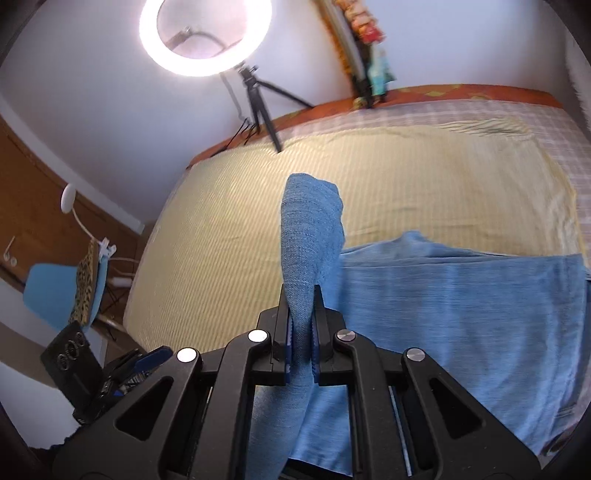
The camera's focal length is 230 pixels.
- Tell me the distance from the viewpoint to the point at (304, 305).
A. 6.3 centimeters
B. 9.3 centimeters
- B. 9.3 centimeters
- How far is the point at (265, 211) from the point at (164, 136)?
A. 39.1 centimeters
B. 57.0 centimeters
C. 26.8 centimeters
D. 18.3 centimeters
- B. 57.0 centimeters
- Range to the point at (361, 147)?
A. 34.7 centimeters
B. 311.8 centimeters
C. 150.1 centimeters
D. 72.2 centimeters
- A. 34.7 centimeters
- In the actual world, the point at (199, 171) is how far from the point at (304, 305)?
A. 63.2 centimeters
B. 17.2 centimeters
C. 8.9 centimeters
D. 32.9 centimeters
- A. 63.2 centimeters
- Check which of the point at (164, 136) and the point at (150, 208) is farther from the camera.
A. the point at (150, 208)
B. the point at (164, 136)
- A. the point at (150, 208)
